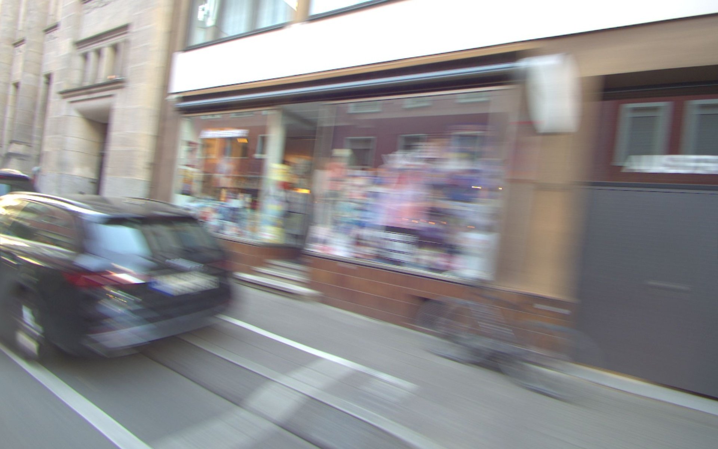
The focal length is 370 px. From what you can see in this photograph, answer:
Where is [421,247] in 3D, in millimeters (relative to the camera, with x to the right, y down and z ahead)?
(923, 185, 5605)

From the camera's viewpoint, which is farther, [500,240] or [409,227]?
[409,227]

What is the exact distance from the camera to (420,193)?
18.1 feet

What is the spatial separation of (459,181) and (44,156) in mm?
13056

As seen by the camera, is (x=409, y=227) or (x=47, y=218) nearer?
(x=47, y=218)

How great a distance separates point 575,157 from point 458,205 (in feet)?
5.73

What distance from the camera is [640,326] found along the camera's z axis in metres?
4.37

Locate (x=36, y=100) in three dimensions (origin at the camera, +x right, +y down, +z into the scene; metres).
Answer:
(-12.28, -4.90, 13.99)

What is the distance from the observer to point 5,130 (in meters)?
15.8

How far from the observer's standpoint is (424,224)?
18.3ft

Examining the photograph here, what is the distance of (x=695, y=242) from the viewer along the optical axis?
4.13 metres

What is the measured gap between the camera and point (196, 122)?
29.3 feet

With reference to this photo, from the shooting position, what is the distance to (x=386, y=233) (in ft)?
19.2

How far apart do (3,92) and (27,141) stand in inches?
157

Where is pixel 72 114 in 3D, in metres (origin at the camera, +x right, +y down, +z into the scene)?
(-8.65, -3.47, 11.09)

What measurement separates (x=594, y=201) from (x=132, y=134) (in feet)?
32.0

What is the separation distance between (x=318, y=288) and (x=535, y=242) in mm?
3408

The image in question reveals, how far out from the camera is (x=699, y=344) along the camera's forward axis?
13.3 feet

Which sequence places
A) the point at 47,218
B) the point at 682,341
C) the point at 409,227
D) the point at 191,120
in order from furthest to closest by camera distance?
the point at 191,120 > the point at 409,227 > the point at 682,341 > the point at 47,218

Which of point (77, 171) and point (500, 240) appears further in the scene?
point (77, 171)

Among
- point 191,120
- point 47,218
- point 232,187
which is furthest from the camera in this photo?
point 232,187

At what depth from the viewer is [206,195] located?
8946 millimetres

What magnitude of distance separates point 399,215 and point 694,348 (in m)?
3.80
